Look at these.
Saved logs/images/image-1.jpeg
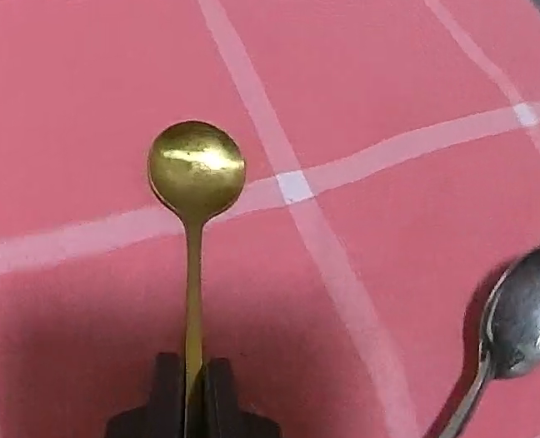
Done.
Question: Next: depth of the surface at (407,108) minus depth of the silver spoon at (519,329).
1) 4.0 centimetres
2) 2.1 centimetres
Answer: 1)

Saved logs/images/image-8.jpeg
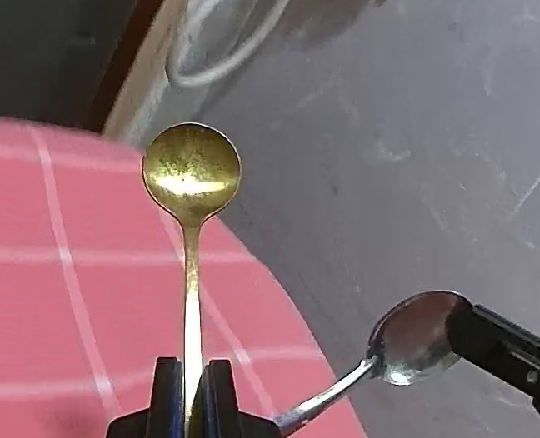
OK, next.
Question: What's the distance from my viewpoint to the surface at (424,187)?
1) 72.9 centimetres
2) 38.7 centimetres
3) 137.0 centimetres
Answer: 1)

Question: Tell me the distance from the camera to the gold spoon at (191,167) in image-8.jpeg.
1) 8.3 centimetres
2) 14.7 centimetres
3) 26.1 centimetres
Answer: 2)

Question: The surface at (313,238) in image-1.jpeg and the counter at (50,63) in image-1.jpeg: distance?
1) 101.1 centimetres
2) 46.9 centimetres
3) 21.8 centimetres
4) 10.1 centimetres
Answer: 4)

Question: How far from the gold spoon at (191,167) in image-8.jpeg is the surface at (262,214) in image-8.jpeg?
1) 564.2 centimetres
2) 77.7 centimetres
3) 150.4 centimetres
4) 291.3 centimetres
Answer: 2)

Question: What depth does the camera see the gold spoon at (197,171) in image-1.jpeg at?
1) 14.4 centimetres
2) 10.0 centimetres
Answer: 1)

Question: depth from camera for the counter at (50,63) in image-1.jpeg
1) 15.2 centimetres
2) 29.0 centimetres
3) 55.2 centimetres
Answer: 1)

